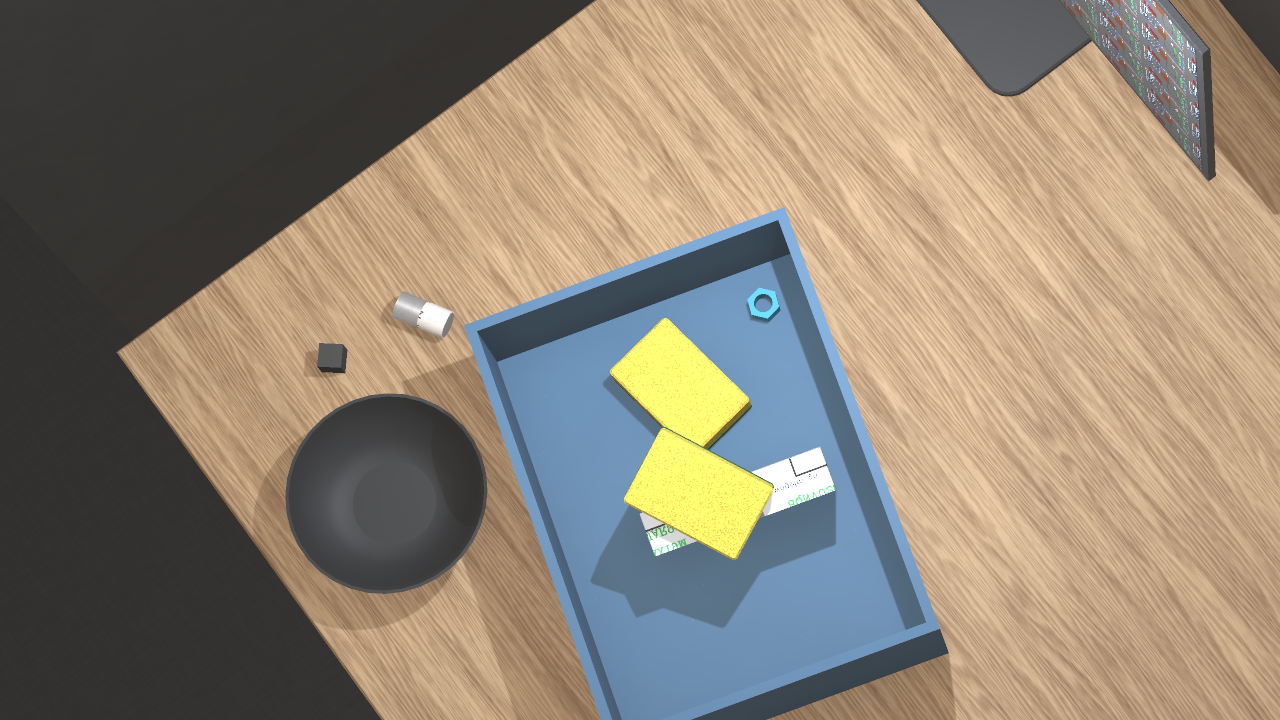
How far into the scene is the bowl near x=386, y=493, counting from the camera (meters)? Tell me briefly.
=> The bowl near x=386, y=493 lies at roughly 4.45m from the camera.
please estimate depth for point x=583, y=469
[meters] Tell me briefly.
=> From where the picture was taken, point x=583, y=469 is about 4.43m away.
Who is nearer to the camera, point x=120, y=629 or the nut near x=770, y=312? Tell me briefly.
=> Of point x=120, y=629 and the nut near x=770, y=312, nearest the camera position is the nut near x=770, y=312.
